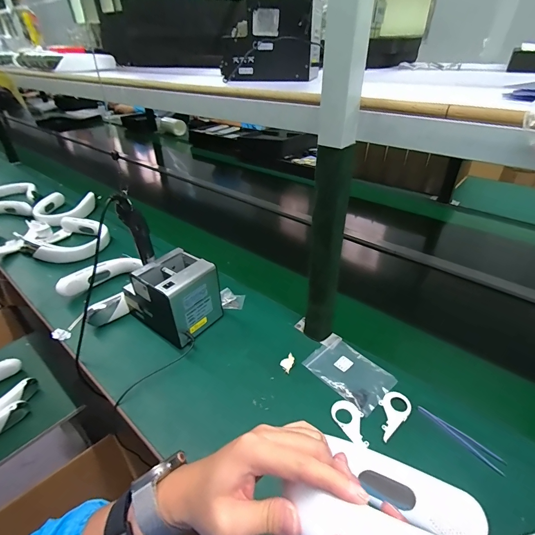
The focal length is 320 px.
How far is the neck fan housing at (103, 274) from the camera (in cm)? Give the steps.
Opposite edges: (57, 293), (136, 258)
Real span ≈ 22.9 cm
Apparent span = √((136 − 57)² + (293 − 258)²) = 86 px
Depth = focal length × real span ÷ apparent span = 320 × 22.9 ÷ 86 = 85.2 cm
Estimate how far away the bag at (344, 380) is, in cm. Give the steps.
Opposite edges: (319, 347), (382, 399)
Real span ≈ 15.5 cm
Apparent span = √((382 − 319)² + (399 − 347)²) = 82 px
Depth = focal length × real span ÷ apparent span = 320 × 15.5 ÷ 82 = 60.5 cm
